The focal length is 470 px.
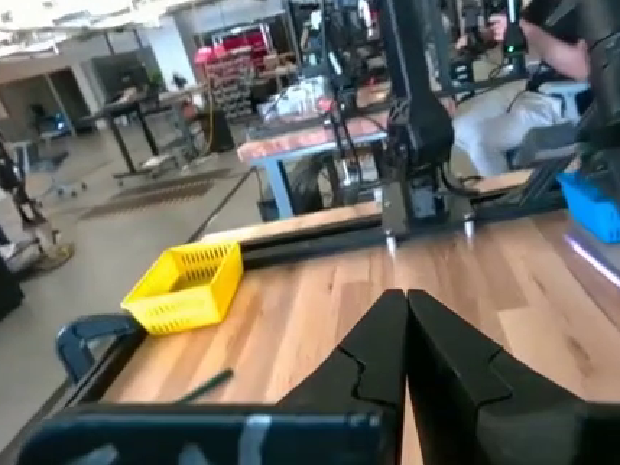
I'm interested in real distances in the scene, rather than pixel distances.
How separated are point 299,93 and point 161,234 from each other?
2160mm

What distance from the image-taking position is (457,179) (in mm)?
655

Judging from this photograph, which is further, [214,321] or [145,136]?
[145,136]

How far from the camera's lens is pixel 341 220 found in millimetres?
732

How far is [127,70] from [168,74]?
369 mm

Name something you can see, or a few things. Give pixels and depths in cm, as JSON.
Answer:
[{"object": "pink pen", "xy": [604, 273], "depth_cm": 44.3}]

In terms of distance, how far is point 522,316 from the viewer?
423 millimetres

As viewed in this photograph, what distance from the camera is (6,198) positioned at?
162.55 inches

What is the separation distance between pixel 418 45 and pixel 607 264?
0.326 metres

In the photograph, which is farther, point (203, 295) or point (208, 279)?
point (208, 279)

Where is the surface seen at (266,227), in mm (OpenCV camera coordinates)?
(-71, -9, 816)

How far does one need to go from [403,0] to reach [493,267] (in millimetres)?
322

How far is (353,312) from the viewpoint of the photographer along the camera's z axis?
0.519 meters

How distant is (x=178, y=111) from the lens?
4.963m

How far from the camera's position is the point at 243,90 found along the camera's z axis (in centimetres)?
492.7

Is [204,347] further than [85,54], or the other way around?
[85,54]

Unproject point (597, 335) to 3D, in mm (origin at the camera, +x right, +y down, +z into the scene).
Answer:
(244, 88, 370)

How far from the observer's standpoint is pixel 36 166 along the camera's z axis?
4.905 m
